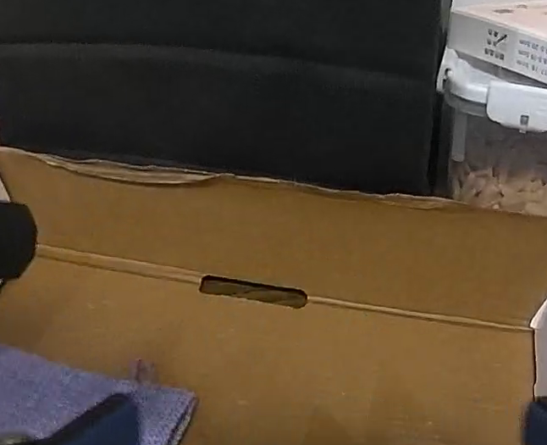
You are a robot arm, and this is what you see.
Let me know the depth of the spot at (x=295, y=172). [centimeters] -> 30.5 cm
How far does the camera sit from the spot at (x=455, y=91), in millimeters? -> 265 mm
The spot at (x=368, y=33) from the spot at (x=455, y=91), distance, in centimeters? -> 4.6 cm
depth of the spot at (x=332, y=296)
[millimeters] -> 323 mm
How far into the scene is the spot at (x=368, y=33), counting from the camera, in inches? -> 10.1 in
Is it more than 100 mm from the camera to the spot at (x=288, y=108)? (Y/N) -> Y
